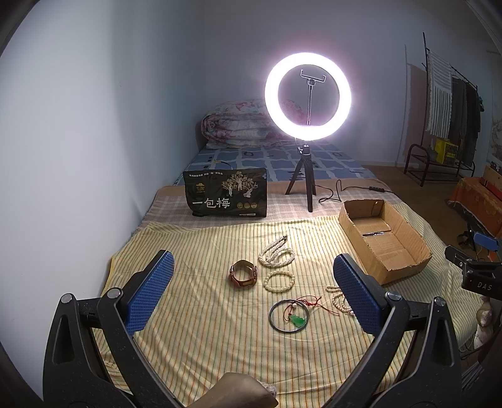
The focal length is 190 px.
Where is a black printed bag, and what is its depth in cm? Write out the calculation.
Position in the image: (226, 195)
Edge pixels: (184, 193), (266, 192)
Span in the image = sqrt((266 - 184)^2 + (193 - 192)^2) = 82 px
Actual span: about 23.6 cm
Depth = focal length * actual span / span in the image = 190 * 23.6 / 82 = 54.7 cm
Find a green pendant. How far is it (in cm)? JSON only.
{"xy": [297, 319], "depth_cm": 28.4}
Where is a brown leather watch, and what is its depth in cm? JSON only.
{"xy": [243, 276], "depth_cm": 37.7}
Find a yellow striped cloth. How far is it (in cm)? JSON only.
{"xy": [200, 314], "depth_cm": 29.8}
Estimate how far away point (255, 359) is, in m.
0.224
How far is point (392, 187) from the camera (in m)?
1.429
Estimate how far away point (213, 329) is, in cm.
27.3
